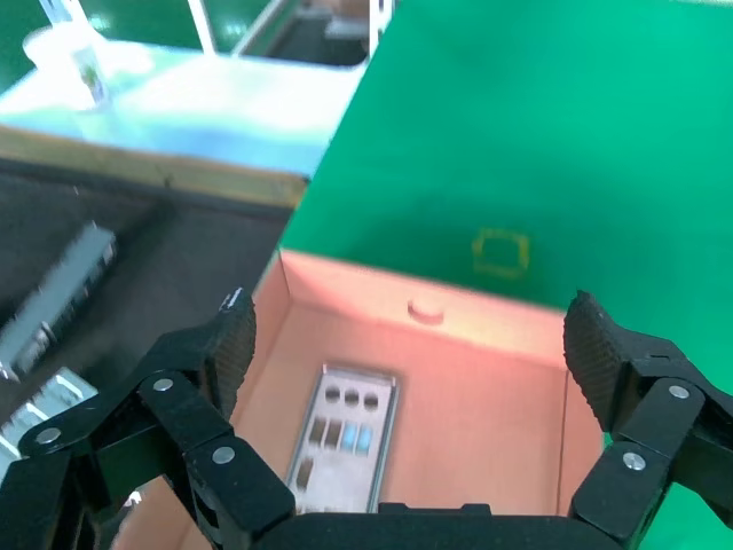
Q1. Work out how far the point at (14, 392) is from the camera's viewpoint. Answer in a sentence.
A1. In this image, the depth of the point at (14, 392) is roughly 323 mm.

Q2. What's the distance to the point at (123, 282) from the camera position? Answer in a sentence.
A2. The distance between the lens and the point at (123, 282) is 373 mm.

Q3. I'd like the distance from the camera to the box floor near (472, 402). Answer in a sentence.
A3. The range from the camera to the box floor near (472, 402) is 305 mm.

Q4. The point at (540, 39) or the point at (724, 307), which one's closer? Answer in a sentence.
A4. Of the point at (724, 307) and the point at (540, 39), the lower depth value goes to the point at (724, 307).

